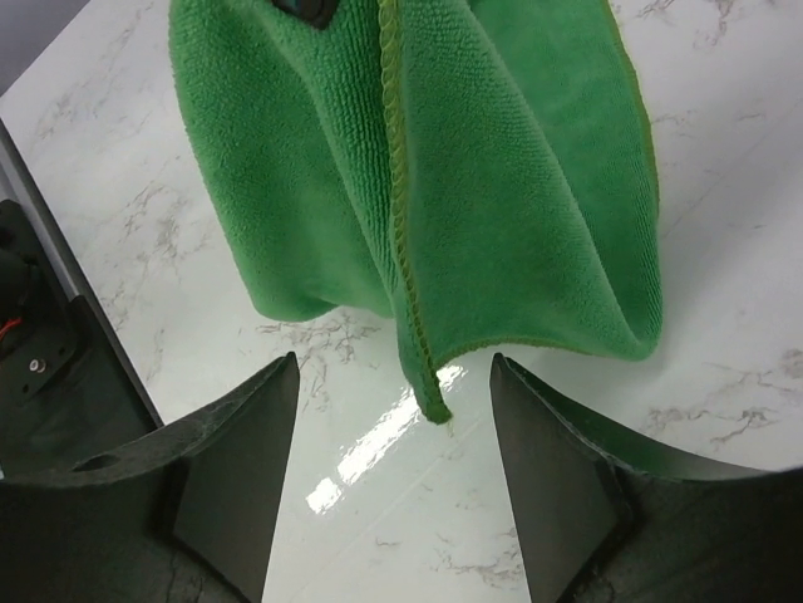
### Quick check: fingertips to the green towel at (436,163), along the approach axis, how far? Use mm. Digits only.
28

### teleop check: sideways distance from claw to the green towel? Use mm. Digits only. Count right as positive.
+12

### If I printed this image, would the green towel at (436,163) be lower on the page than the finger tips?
no

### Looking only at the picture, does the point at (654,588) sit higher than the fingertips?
no

